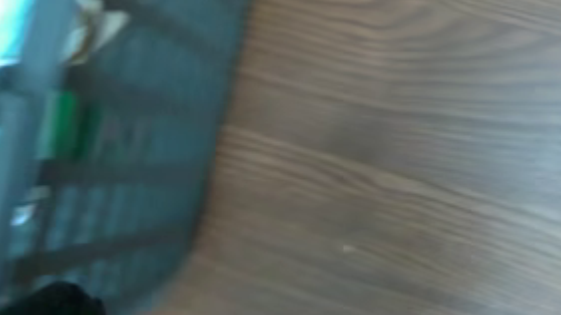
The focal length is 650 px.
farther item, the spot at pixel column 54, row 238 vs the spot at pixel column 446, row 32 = spot at pixel column 446, row 32
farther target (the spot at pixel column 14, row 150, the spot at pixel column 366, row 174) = spot at pixel column 366, row 174
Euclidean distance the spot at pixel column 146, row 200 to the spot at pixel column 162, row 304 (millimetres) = 156
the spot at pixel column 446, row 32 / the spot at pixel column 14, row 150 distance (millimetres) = 322
